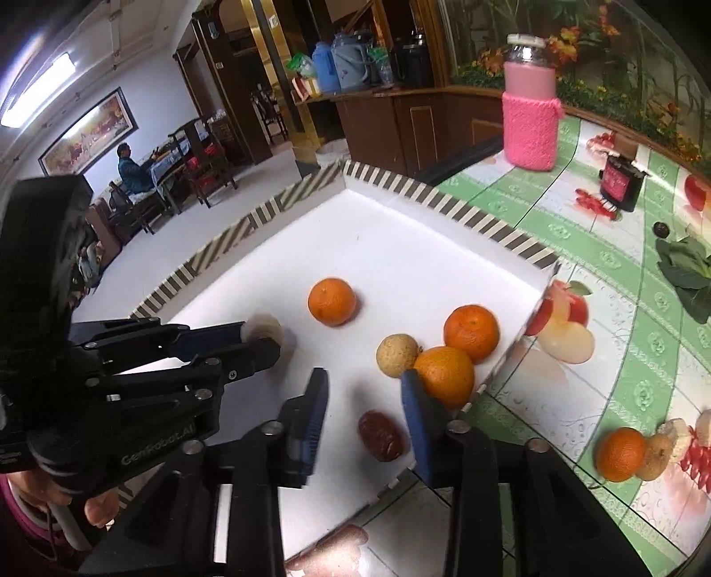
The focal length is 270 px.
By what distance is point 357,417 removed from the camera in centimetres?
14.1

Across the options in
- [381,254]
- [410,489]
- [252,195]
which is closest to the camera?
[410,489]

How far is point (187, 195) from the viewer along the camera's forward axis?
2.827m

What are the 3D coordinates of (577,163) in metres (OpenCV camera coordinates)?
(0.333, -0.222, 0.283)

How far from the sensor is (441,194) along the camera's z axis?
0.620 feet

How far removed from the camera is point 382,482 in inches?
4.58

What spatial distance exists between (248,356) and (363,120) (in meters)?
1.462

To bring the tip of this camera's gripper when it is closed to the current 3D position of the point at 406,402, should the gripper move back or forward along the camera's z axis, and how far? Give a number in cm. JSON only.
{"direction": "back", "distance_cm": 2.3}

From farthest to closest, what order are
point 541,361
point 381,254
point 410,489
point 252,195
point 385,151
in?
point 252,195, point 385,151, point 381,254, point 541,361, point 410,489

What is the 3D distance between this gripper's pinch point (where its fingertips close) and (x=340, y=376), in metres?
0.032

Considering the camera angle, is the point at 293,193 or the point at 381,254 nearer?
the point at 381,254

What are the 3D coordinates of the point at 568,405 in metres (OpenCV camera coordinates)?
(0.120, 0.059, 0.118)

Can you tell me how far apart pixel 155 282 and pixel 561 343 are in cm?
251.5

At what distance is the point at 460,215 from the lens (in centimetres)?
18.6

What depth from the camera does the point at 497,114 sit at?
84.2cm

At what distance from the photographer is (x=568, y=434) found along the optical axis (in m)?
0.108

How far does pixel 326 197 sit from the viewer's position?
0.865ft

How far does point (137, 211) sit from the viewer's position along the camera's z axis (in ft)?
8.203

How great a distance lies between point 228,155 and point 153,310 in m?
3.942

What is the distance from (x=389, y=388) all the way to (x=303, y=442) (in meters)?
0.084

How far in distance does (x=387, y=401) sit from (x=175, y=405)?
0.106 meters

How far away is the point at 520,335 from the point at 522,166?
0.946 feet

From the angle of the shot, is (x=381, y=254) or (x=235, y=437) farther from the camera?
(x=381, y=254)

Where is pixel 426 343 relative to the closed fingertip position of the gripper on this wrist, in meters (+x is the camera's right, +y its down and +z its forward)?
(0.037, -0.013, 0.031)

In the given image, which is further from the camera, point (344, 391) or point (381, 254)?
point (381, 254)

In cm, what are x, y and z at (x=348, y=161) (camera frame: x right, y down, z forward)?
(-1.4, -14.0, 24.0)

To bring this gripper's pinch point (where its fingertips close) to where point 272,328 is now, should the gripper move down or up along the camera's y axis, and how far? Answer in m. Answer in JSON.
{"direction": "up", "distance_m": 0.023}
